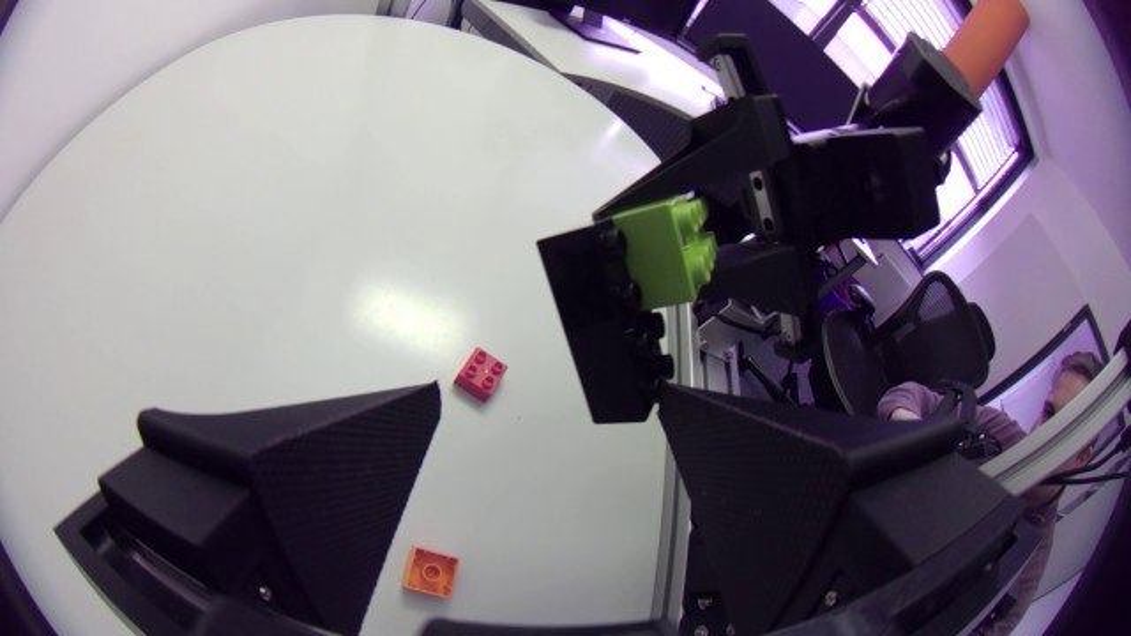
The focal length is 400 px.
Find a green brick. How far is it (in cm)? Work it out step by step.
Pixel: (668, 248)
Edge pixels: (654, 203), (684, 303)
Size in pixels = sqrt((684 - 654)**2 + (303 - 203)**2) = 104 px
Physical size ~ 3.1 cm
Depth = focal length * physical size / size in pixels = 400 * 3.1 / 104 = 11.9 cm
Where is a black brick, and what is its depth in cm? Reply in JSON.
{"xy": [608, 327], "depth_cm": 11.4}
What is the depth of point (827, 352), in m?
1.081
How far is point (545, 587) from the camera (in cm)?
24.5
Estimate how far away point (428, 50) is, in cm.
64.0
